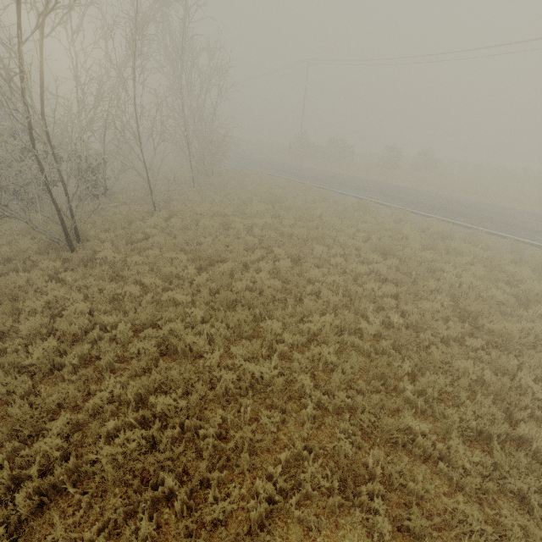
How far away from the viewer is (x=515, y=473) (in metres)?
4.07

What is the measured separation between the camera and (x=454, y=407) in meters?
5.41

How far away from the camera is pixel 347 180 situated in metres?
24.4

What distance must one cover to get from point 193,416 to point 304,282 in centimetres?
472

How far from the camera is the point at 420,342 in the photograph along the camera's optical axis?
6828 millimetres

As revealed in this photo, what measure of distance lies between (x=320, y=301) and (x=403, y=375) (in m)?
2.69

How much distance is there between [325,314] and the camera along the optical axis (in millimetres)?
7562

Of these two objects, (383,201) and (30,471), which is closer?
(30,471)

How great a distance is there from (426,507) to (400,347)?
321 centimetres

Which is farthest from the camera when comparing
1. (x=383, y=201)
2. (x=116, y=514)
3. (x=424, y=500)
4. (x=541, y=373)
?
(x=383, y=201)

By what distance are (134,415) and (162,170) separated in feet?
83.7

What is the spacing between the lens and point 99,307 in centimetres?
734

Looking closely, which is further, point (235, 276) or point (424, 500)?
point (235, 276)

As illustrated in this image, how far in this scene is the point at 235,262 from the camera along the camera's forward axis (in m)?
10.2

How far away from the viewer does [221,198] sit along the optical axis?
18.1 meters

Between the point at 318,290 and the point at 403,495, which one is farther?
the point at 318,290

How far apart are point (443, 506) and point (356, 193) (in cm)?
1945

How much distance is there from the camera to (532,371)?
5.81 m

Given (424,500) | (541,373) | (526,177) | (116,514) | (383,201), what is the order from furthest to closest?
(526,177)
(383,201)
(541,373)
(424,500)
(116,514)

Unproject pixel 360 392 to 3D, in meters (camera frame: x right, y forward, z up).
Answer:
(1.86, 5.64, -2.53)

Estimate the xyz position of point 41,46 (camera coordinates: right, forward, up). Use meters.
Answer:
(-6.94, 8.18, 6.79)

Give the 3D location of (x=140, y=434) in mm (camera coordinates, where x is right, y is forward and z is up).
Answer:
(-2116, 4383, -2650)

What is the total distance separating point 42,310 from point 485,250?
53.7ft
